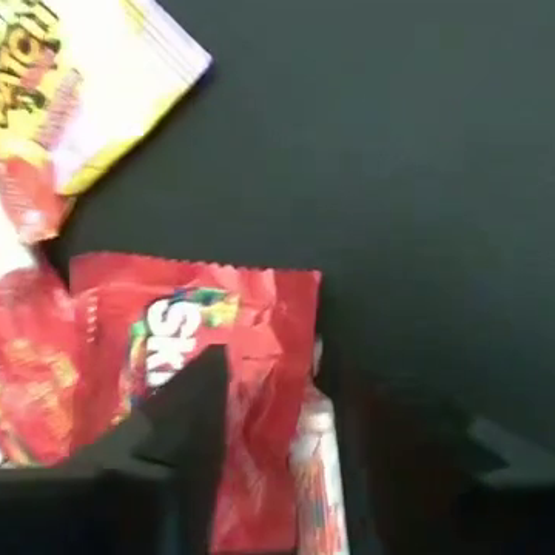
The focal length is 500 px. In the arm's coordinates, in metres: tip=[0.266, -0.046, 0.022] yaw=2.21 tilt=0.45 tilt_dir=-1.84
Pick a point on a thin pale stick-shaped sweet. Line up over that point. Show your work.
Thin pale stick-shaped sweet: at (318, 461)
Where the gripper would land: (302, 359)
Offset right in the image ~ 0.003 m
Offset up in the image ~ -0.026 m
Image right, in the arm's axes = (cos(yaw), sin(yaw)) = (cos(2.21), sin(2.21)) = (-0.597, 0.803)
Image up, in the arm's axes = (-sin(yaw), cos(yaw)) = (-0.803, -0.597)
Move = offset right * image right + offset up * image up = 0.003 * (-0.597, 0.803) + (-0.026) * (-0.803, -0.597) = (0.019, 0.018) m
Target = tip + move = (0.266, -0.046) + (0.019, 0.018) = (0.285, -0.028) m
Length of the move = sqrt(0.019**2 + 0.018**2) = 0.026 m
Lined up to begin with (within 0.02 m)? 0.026 >= 0.02, so no
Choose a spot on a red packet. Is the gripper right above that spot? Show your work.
Red packet: at (259, 358)
Where the gripper would land: (302, 359)
Offset right in the image ~ -0.010 m
Offset up in the image ~ 0.000 m
Image right, in the arm's axes = (cos(yaw), sin(yaw)) = (cos(2.21), sin(2.21)) = (-0.597, 0.803)
Image up, in the arm's axes = (-sin(yaw), cos(yaw)) = (-0.803, -0.597)
Move = offset right * image right + offset up * image up = -0.010 * (-0.597, 0.803) + 0.000 * (-0.803, -0.597) = (0.006, -0.008) m
Target = tip + move = (0.266, -0.046) + (0.006, -0.008) = (0.272, -0.054) m
Length of the move = sqrt(0.006**2 + (-0.008)**2) = 0.010 m
Lined up (within 0.02 m)? 0.010 < 0.02, so yes
